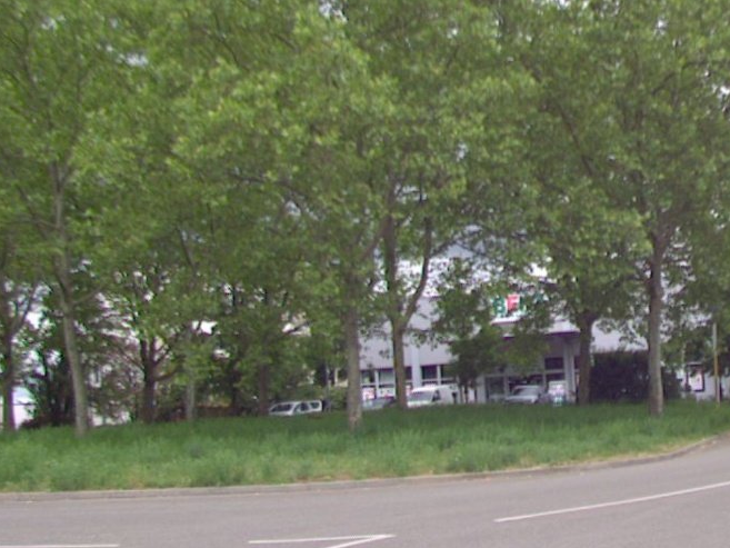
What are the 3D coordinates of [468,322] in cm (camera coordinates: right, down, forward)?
(460, 206, 4841)

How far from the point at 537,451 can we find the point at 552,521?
410 inches

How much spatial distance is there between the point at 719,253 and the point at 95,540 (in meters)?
26.4

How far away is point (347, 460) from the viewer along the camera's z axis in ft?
72.6

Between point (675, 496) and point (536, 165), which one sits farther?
point (536, 165)

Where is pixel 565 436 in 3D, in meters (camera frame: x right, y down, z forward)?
(4.91, 3.86, 26.60)

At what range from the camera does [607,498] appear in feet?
52.0

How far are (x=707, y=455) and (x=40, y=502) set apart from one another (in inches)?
620

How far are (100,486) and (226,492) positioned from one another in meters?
2.18

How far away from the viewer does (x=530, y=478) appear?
19527mm

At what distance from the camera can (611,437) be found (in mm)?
26878

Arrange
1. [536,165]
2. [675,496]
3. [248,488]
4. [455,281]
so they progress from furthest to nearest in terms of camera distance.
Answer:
[455,281], [536,165], [248,488], [675,496]

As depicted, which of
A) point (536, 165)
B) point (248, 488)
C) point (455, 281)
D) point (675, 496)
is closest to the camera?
point (675, 496)

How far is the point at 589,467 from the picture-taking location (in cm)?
2124

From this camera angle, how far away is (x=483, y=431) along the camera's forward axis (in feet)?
99.9

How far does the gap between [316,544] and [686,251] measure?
32.0m

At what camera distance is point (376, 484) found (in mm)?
18752

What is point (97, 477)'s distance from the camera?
20.0 m

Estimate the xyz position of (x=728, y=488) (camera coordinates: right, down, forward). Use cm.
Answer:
(569, 325, 1654)

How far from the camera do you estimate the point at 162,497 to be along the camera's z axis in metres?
18.3

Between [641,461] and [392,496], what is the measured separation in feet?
23.3
